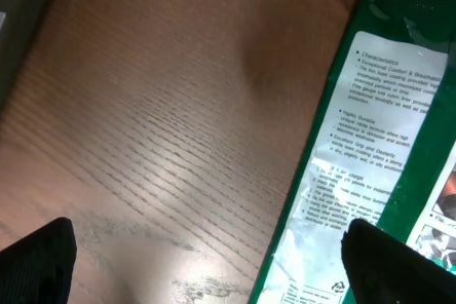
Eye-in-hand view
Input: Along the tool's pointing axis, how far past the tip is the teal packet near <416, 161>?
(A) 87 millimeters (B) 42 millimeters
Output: (A)
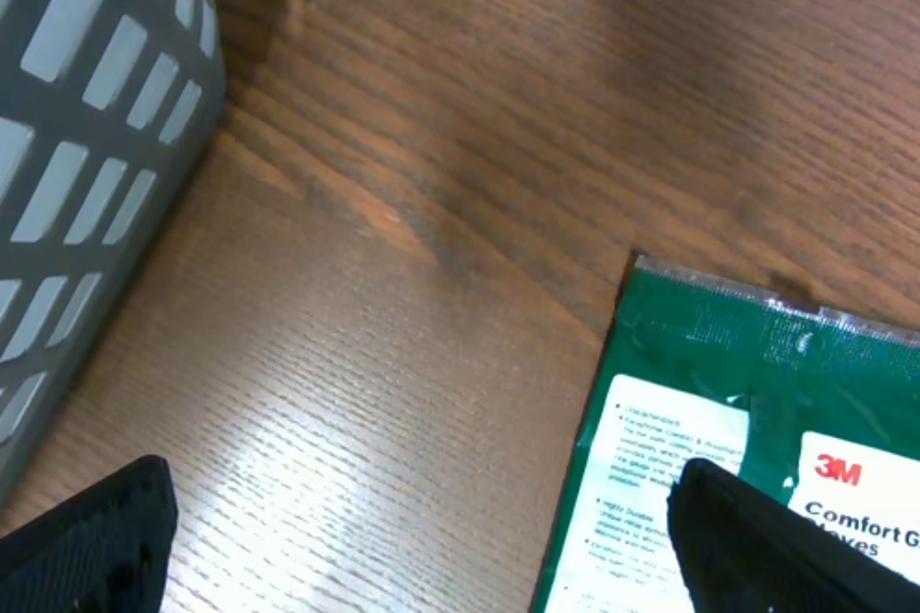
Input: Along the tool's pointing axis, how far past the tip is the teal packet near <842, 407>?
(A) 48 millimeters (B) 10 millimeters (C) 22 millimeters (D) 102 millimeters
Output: (D)
